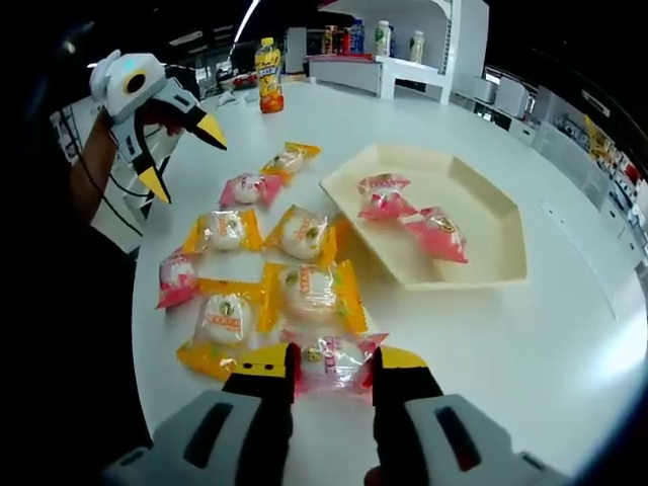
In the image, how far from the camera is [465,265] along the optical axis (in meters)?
0.16

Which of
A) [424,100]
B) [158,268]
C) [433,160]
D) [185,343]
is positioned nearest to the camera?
[185,343]

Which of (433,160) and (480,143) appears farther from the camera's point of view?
(480,143)

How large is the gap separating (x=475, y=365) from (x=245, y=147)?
41.0 cm

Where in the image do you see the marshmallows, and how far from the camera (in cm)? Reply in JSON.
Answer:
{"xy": [304, 289], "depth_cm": 12.5}

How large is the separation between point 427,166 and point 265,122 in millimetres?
365

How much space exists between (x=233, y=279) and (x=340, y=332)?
9.3 centimetres

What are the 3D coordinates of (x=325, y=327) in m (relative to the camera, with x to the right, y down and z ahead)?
(-0.005, 0.047, 0.114)

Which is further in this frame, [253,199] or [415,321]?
[253,199]

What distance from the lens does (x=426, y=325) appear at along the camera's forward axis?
0.428 feet

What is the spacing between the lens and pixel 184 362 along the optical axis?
4.15 inches

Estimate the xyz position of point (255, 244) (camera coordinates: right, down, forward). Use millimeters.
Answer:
(-64, 1, 169)

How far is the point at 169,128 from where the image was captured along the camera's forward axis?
179 millimetres

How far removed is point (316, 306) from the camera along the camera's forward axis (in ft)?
0.39

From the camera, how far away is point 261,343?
0.390ft

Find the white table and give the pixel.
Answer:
(567, 344)

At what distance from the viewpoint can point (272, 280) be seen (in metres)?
0.14

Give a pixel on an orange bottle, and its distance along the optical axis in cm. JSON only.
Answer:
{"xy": [268, 76], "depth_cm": 38.5}

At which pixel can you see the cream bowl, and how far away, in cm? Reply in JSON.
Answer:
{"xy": [496, 228], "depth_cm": 18.4}

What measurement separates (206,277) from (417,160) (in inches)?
10.51

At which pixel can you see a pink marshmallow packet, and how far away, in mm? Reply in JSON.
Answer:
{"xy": [329, 356], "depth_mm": 96}

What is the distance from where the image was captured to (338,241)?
168 millimetres
